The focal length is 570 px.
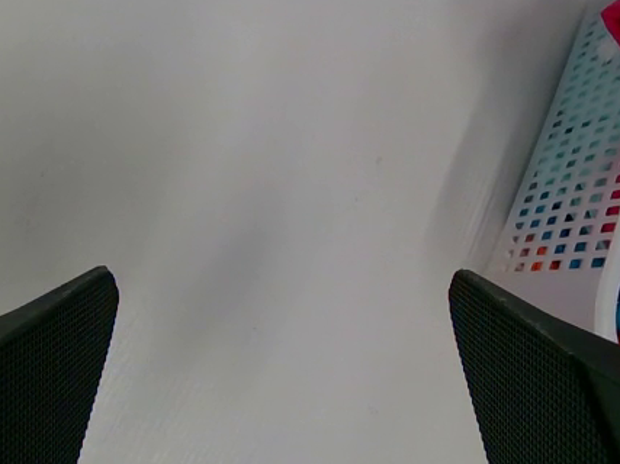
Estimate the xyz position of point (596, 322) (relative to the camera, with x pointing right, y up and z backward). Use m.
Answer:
(0.136, -0.043, -0.276)

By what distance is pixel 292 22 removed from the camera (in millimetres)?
296

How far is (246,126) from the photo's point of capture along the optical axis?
0.281 metres

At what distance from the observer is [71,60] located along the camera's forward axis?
0.764 feet

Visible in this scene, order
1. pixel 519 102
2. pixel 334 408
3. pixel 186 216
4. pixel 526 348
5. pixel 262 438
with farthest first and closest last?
pixel 519 102, pixel 334 408, pixel 262 438, pixel 186 216, pixel 526 348

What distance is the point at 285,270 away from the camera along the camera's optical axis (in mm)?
296

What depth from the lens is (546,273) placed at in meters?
0.327

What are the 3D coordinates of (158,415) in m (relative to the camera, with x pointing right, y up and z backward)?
(-0.069, -0.083, -0.258)

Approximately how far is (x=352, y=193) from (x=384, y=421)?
13.5 centimetres

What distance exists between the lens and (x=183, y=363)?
264 mm

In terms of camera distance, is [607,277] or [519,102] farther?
[519,102]

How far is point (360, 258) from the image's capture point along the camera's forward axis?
12.80 inches

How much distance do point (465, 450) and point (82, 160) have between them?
299 mm

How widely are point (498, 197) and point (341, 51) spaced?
0.519ft

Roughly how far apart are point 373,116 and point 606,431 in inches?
10.50

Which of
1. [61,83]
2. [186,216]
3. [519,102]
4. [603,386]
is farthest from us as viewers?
[519,102]

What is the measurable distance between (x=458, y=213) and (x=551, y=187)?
59mm

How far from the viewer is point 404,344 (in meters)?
0.346

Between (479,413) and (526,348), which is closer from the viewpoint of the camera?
(526,348)

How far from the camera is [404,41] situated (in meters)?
0.343

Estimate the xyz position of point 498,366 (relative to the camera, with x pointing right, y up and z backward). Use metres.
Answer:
(0.039, -0.027, -0.119)

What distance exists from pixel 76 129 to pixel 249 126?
84 mm

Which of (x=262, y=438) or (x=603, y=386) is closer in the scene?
(x=603, y=386)
